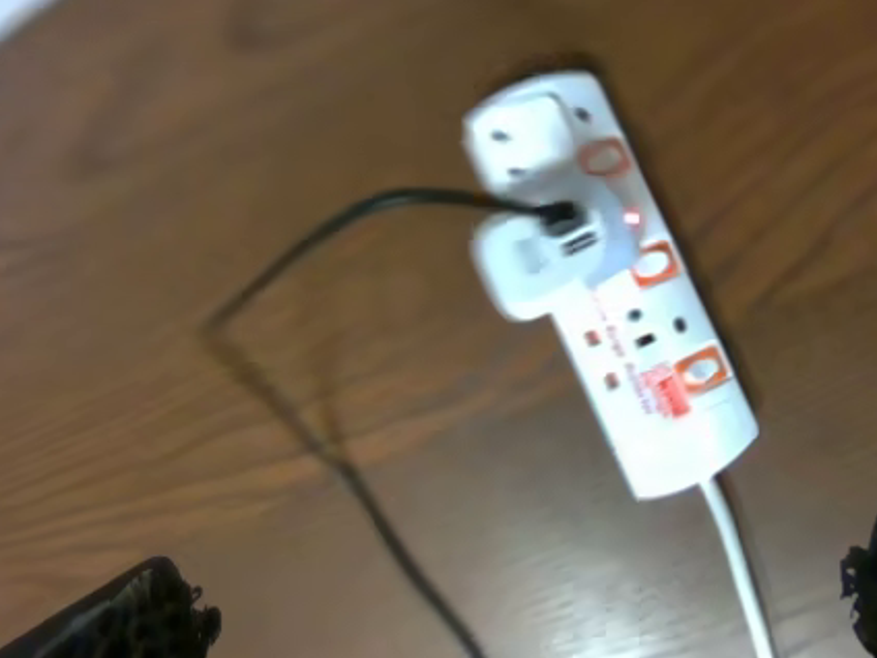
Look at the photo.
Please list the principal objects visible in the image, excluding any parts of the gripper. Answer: Power strip, plugged-in adapter, black cable, white cable, wooden surface
For alignment with the socket located at (621, 286), what lateral step should the arm take? Answer: right 5.5 cm
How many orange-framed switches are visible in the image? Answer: Three
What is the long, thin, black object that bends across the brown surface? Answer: A cable
